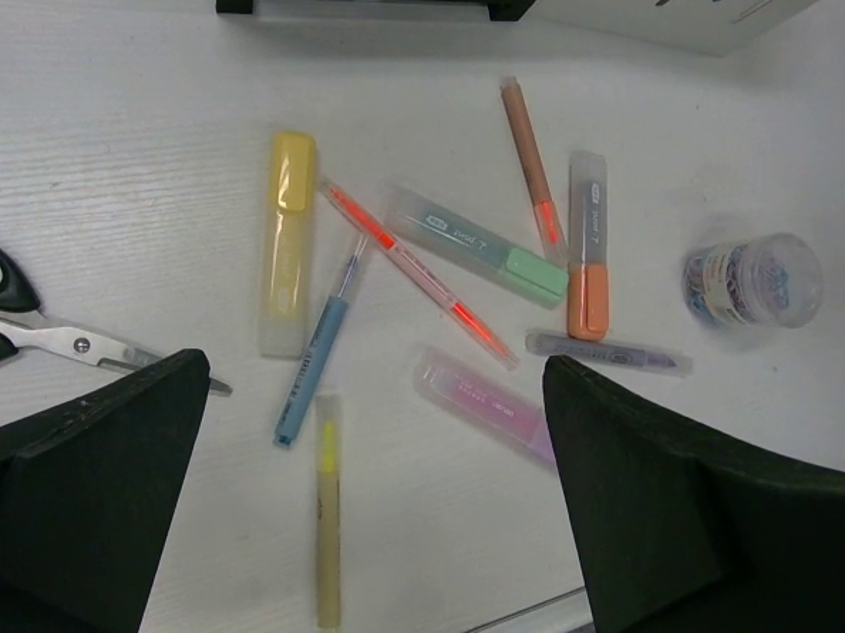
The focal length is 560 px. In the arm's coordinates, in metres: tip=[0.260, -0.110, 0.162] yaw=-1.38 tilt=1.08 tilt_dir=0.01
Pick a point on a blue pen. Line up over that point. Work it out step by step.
Blue pen: at (317, 352)
Going straight down, the gripper lands at: (290, 377)
Error right in the image ≈ 0.012 m
Error up in the image ≈ 0.013 m
Image right, in the arm's axes = (cos(yaw), sin(yaw)) = (cos(-1.38), sin(-1.38)) = (0.190, -0.982)
Image up, in the arm's axes = (-sin(yaw), cos(yaw)) = (0.982, 0.190)
Move = error right * image right + error up * image up = 0.012 * (0.190, -0.982) + 0.013 * (0.982, 0.190) = (0.015, -0.009) m
Goal = tip + move = (0.260, -0.110) + (0.015, -0.009) = (0.275, -0.119) m
Distance to move = sqrt(0.015^2 + (-0.009)^2) = 0.017 m
Lined up to begin with (within 0.02 m)? 0.017 < 0.02, so yes
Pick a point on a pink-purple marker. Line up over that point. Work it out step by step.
Pink-purple marker: at (447, 383)
Going straight down, the gripper lands at: (290, 377)
Error right in the image ≈ 0.083 m
Error up in the image ≈ -0.003 m
Image right, in the arm's axes = (cos(yaw), sin(yaw)) = (cos(-1.38), sin(-1.38)) = (0.190, -0.982)
Image up, in the arm's axes = (-sin(yaw), cos(yaw)) = (0.982, 0.190)
Move = error right * image right + error up * image up = 0.083 * (0.190, -0.982) + (-0.003) * (0.982, 0.190) = (0.013, -0.082) m
Goal = tip + move = (0.260, -0.110) + (0.013, -0.082) = (0.273, -0.192) m
Distance to move = sqrt(0.013^2 + (-0.082)^2) = 0.083 m
Lined up to begin with (within 0.02 m)? 0.083 >= 0.02, so no
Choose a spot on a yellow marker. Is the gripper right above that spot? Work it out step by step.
Yellow marker: at (292, 177)
Going straight down, the gripper lands at: (290, 377)
Error right in the image ≈ -0.006 m
Error up in the image ≈ 0.101 m
Image right, in the arm's axes = (cos(yaw), sin(yaw)) = (cos(-1.38), sin(-1.38)) = (0.190, -0.982)
Image up, in the arm's axes = (-sin(yaw), cos(yaw)) = (0.982, 0.190)
Move = error right * image right + error up * image up = -0.006 * (0.190, -0.982) + 0.101 * (0.982, 0.190) = (0.098, 0.025) m
Goal = tip + move = (0.260, -0.110) + (0.098, 0.025) = (0.358, -0.085) m
Distance to move = sqrt(0.098^2 + 0.025^2) = 0.101 m
Lined up (within 0.02 m)? 0.101 >= 0.02, so no
